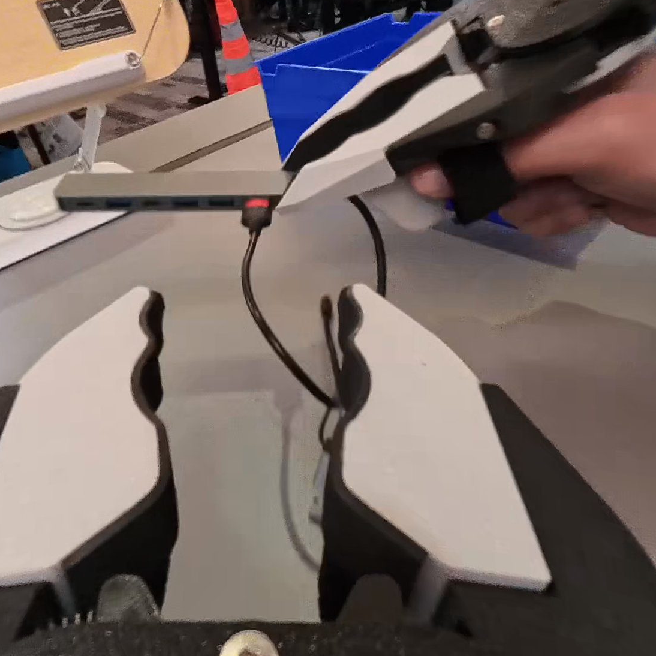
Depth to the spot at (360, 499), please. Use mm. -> Its depth is about 72 mm.
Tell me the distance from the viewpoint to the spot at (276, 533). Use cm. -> The spot at (276, 533) sits about 20.7 cm away.
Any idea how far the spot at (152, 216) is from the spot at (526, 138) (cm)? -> ~35.3 cm
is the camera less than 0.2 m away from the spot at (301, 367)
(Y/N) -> N.
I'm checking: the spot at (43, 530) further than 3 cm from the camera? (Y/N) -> Y.
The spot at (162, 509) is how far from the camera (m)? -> Maybe 0.068 m.
